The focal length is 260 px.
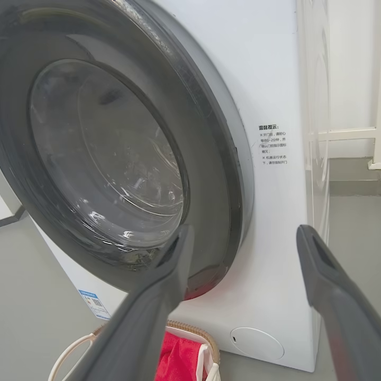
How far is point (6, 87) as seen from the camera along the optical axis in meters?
0.411

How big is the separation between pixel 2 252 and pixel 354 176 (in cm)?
146.6

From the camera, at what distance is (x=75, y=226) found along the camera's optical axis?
504mm

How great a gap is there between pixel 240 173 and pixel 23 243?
1.275 m

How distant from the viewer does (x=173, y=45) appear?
0.238 metres

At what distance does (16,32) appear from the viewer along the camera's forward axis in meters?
0.331

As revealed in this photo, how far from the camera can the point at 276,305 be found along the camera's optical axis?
37.2 centimetres

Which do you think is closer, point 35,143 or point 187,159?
point 187,159

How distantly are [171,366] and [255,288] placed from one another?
18.7 centimetres

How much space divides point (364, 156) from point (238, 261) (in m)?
0.844

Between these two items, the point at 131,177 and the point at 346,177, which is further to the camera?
the point at 346,177

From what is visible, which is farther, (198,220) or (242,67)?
(198,220)

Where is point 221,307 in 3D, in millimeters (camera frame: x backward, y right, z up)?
(-437, 56, -202)

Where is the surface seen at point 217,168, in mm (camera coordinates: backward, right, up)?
(-264, 29, 22)

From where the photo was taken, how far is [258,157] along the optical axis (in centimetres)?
28.5

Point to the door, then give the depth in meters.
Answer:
(216, 174), 0.269 meters

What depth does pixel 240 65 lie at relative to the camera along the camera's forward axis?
0.252 meters

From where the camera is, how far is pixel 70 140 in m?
0.476
